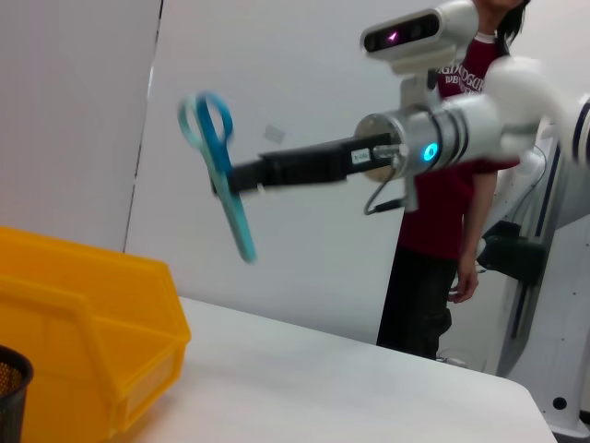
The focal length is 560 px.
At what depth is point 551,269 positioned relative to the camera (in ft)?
6.27

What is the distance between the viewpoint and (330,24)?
0.79 meters

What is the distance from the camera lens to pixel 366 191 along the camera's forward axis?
80.5cm

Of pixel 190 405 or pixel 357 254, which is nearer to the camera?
pixel 190 405

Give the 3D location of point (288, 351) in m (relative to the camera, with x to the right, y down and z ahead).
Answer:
(-0.001, 0.158, 0.696)

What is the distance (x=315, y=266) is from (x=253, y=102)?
0.26 meters

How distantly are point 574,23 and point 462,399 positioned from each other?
230.3 cm

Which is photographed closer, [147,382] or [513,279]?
[147,382]

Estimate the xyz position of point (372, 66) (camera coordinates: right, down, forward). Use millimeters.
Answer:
(118, -220, 790)

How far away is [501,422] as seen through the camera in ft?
1.99

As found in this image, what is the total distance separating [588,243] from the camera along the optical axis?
186.7cm

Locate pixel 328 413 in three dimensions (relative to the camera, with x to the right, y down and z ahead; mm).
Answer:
(38, 184, 545)

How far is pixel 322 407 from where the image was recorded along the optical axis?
55.7 centimetres

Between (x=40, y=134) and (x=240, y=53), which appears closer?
(x=40, y=134)

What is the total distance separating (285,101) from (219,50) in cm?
12.2

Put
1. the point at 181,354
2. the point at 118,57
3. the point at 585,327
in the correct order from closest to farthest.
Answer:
the point at 181,354
the point at 118,57
the point at 585,327

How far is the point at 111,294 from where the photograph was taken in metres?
0.51

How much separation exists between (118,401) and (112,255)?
6.46 inches

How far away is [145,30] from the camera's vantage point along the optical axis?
0.81 m

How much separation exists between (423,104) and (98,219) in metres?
0.50

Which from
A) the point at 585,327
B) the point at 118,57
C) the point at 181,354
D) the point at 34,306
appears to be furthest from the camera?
the point at 585,327

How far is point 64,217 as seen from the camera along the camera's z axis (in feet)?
2.37

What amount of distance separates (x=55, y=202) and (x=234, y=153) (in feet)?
0.85
